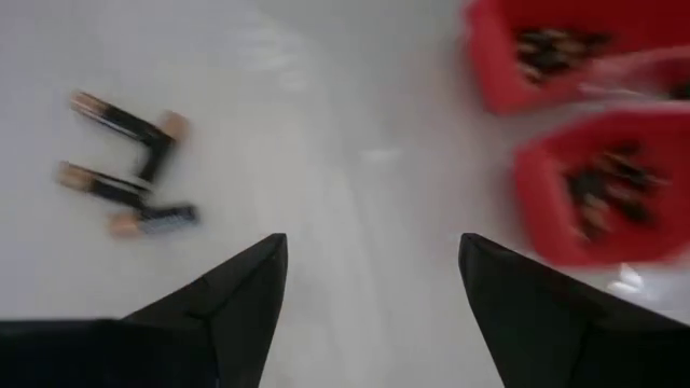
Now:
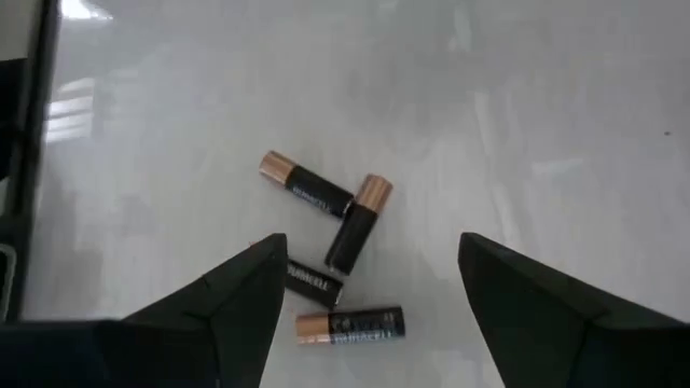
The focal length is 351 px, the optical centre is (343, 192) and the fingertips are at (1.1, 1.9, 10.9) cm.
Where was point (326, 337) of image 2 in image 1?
[133, 225]
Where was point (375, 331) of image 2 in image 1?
[171, 216]
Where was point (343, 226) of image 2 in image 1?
[149, 151]
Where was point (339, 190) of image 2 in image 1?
[141, 121]
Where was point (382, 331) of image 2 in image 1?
[177, 217]
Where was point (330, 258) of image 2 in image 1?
[138, 172]
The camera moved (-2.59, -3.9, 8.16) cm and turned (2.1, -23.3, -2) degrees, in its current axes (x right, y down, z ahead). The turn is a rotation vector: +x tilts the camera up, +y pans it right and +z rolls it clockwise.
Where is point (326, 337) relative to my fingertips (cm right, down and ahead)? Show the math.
Same point in image 1: (133, 225)
Lens distortion: small
With the camera's turn undone = (133, 225) rotated by (-2.1, 23.3, 2) degrees = (295, 229)
Disparity in y = 229 - 337 = -108 px
Pixels from centre = 229 - 192 = 37 px
Depth = (focal length * move down - pixels from centre * move ahead) / disparity = (351 * (-3.9) - 37 * 8.16) / (-108) = (-1368.9 - 301.92) / (-108) = -1670.82 / (-108) = 15.5 cm
Right of the camera = (x - centre x) * depth / focal length = (326 - 343) * 15.5 / 351 = -0.8 cm
Down from the camera = (y - centre y) * depth / focal length = (337 - 192) * 15.5 / 351 = 6.4 cm
From the fingertips = (right, down, depth) - fingertips = (-0.8, 6.4, 15.5) - (1.1, 1.9, 10.9) = (-1.9, 4.5, 4.6) cm
Between the fingers? no
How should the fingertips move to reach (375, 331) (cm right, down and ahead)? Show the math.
Same point in image 1: (171, 216)
Lens distortion: small
With the camera's turn undone = (171, 216) rotated by (-2.1, 23.3, 2) degrees = (325, 223)
Disparity in y = 223 - 331 = -108 px
Pixels from centre = 223 - 192 = 31 px
Depth = (focal length * move down - pixels from centre * move ahead) / disparity = (351 * (-3.9) - 31 * 8.16) / (-108) = (-1368.9 - 252.96) / (-108) = -1621.86 / (-108) = 15.0 cm
Right of the camera = (x - centre x) * depth / focal length = (375 - 343) * 15.0 / 351 = 1.4 cm
Down from the camera = (y - centre y) * depth / focal length = (331 - 192) * 15.0 / 351 = 5.9 cm
From the fingertips = (right, down, depth) - fingertips = (1.4, 5.9, 15.0) - (1.1, 1.9, 10.9) = (0.3, 4.0, 4.1) cm
Between the fingers? no
